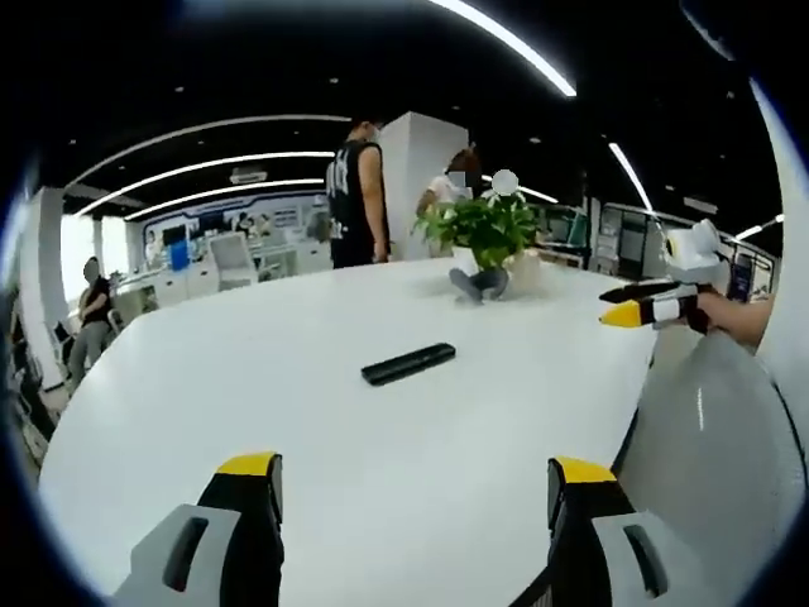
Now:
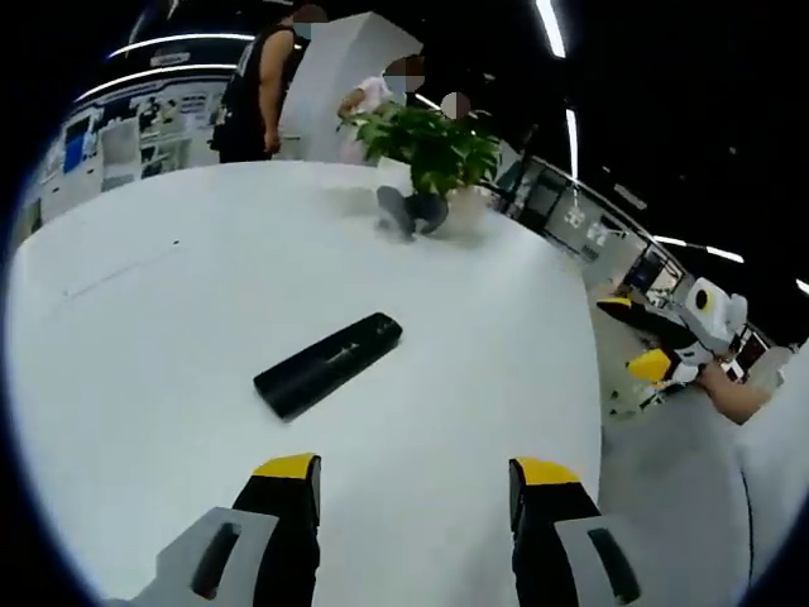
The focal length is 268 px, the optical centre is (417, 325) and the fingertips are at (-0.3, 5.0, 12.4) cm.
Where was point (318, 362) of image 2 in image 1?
[405, 362]
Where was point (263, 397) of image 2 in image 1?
[367, 376]
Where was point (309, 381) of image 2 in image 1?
[399, 370]
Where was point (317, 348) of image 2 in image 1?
[404, 357]
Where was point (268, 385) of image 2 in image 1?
[371, 370]
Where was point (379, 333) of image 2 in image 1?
[440, 353]
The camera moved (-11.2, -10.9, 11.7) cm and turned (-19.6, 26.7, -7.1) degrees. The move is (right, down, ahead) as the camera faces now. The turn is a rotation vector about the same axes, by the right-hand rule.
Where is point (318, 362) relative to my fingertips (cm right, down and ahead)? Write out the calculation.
Same point in image 1: (405, 362)
Lens distortion: small
With the camera's turn undone = (405, 362) rotated by (19.6, -26.7, 7.1) degrees = (265, 255)
Shift in y = 255 - 362 = -107 px
Pixels from centre = 255 - 325 = -70 px
Depth = (focal length * move down - pixels from centre * move ahead) / shift = (268 * (-10.9) - (-70) * 11.7) / (-107) = (-2921.2 - (-819)) / (-107) = -2102.2 / (-107) = 19.6 cm
Right of the camera ~ -7.7 cm
Down from the camera ~ 2.9 cm
From the fingertips = (right, down, depth) - fingertips = (-7.7, 2.9, 19.6) - (-0.3, 5.0, 12.4) = (-7.4, -2.1, 7.2) cm
Would closing now pinch that exact spot? no
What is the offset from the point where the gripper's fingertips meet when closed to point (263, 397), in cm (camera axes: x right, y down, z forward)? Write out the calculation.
Same point in image 1: (367, 376)
Lens distortion: large, but it has little effect on this depth
With the camera's turn undone = (367, 376) rotated by (19.6, -26.7, 7.1) degrees = (211, 265)
Shift in y = 265 - 397 = -132 px
Pixels from centre = 265 - 325 = -60 px
Depth = (focal length * move down - pixels from centre * move ahead) / shift = (268 * (-10.9) - (-60) * 11.7) / (-132) = (-2921.2 - (-702)) / (-132) = -2219.2 / (-132) = 16.8 cm
Right of the camera ~ -11.3 cm
Down from the camera ~ 5.3 cm
From the fingertips = (right, down, depth) - fingertips = (-11.3, 5.3, 16.8) - (-0.3, 5.0, 12.4) = (-11.0, 0.3, 4.4) cm
Would closing now pinch that exact spot? no
